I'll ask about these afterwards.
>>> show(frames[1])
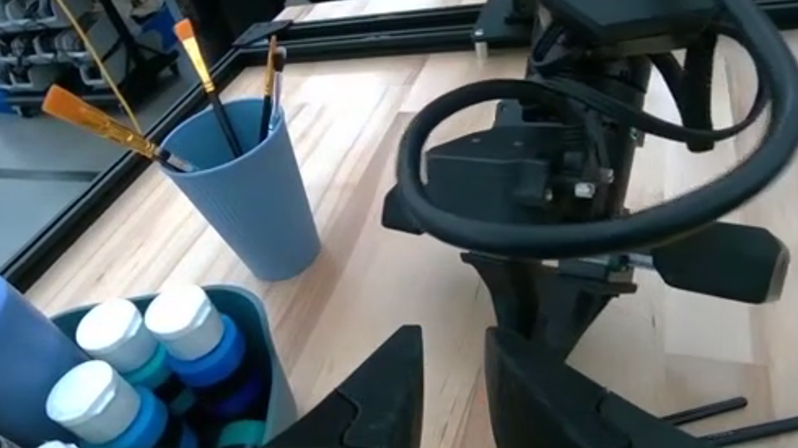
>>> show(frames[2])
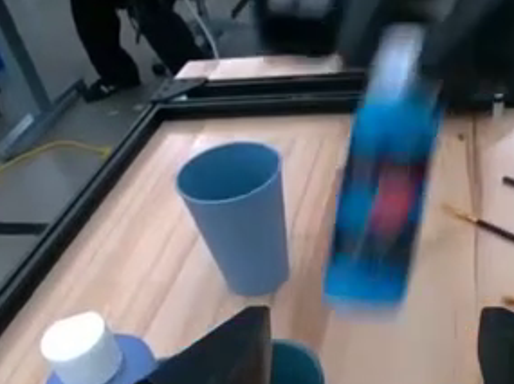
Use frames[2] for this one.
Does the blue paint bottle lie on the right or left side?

right

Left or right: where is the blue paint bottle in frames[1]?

left

